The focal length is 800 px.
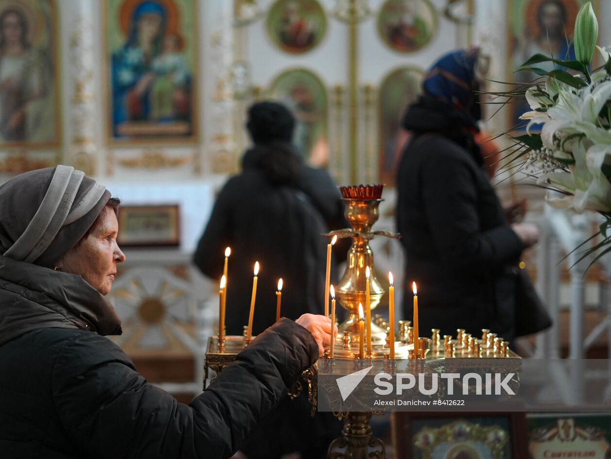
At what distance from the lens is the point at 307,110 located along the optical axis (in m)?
7.52

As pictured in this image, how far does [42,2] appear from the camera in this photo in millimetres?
7273

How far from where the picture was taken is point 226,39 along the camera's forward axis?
7.29 meters

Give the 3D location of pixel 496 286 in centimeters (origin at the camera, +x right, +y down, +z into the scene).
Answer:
(63, 19, 264)

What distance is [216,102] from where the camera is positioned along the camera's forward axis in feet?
23.9

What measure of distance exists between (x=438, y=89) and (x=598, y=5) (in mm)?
5442

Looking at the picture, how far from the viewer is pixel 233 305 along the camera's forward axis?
10.2 feet

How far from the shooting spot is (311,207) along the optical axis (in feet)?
10.2

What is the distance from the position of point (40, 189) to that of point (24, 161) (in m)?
6.31

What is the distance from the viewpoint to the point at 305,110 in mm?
7524

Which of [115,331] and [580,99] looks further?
[115,331]

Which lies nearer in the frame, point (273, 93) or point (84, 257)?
point (84, 257)

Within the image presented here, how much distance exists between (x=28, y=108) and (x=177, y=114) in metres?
1.37

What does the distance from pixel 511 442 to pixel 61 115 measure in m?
6.64

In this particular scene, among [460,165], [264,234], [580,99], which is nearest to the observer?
[580,99]

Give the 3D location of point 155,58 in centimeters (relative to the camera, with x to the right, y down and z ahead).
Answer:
(-139, -159, 738)

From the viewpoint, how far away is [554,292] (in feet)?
15.4

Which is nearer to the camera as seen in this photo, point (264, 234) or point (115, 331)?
point (115, 331)

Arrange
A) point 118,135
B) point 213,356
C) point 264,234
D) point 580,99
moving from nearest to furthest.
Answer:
point 580,99
point 213,356
point 264,234
point 118,135

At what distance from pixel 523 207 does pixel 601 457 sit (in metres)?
1.66

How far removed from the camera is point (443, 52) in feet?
24.8

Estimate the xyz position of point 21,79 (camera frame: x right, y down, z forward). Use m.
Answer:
(-2.62, -1.38, 7.32)

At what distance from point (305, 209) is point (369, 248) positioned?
5.04 ft
